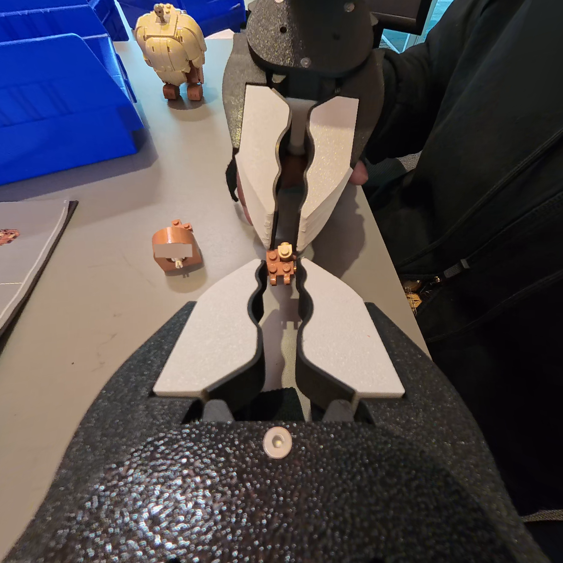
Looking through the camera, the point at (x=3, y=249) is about 20 centimetres away.
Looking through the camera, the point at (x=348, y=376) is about 7 centimetres away.
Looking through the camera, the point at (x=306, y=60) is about 13 centimetres away.
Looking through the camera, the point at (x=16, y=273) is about 19 centimetres away.
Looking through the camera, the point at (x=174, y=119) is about 31 centimetres away.
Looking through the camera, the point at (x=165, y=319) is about 18 centimetres away.
